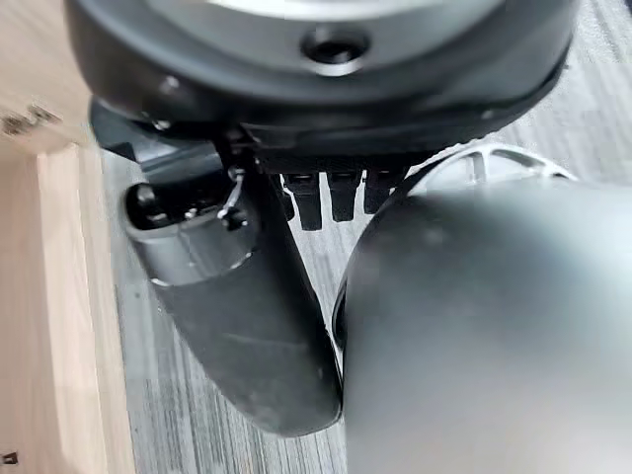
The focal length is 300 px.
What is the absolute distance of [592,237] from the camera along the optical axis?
82 mm

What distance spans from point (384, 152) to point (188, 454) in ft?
2.29

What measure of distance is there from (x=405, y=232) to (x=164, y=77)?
79 mm

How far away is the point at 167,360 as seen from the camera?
60.7 centimetres

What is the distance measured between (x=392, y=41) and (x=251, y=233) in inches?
1.74

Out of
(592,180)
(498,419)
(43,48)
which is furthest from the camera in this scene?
(592,180)

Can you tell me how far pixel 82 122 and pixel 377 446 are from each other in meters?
0.77

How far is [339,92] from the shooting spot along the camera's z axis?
5.4 cm

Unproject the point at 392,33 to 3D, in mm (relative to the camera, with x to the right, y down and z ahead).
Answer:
(12, -34, 48)

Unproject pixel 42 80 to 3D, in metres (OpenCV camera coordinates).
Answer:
(-0.460, -0.280, 0.496)

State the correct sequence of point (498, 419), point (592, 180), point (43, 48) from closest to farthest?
1. point (498, 419)
2. point (43, 48)
3. point (592, 180)

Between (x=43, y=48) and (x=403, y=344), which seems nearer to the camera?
(x=403, y=344)

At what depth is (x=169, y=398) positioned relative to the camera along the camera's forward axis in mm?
591

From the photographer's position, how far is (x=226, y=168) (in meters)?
0.06

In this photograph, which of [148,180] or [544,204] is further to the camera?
[544,204]

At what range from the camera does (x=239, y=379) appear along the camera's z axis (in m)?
0.08

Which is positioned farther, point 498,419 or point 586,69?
point 586,69

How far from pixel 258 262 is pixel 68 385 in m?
0.71

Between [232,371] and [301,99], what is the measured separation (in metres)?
0.07

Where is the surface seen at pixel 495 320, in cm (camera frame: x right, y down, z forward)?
(4.5, 1.9, 7.5)

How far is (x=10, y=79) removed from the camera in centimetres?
47.8

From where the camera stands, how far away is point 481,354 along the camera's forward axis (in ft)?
0.24

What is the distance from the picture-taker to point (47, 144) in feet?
2.05
